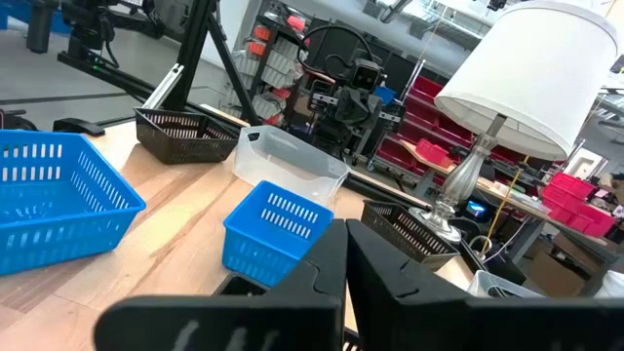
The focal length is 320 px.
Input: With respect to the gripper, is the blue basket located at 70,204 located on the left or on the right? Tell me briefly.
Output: From what I can see, left.
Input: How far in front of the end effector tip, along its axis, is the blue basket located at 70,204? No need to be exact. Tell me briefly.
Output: Approximately 200 millimeters.
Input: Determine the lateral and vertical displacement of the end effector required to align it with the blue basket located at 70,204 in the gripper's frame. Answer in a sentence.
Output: It's 265 millimeters to the left and 86 millimeters down in the gripper's frame.
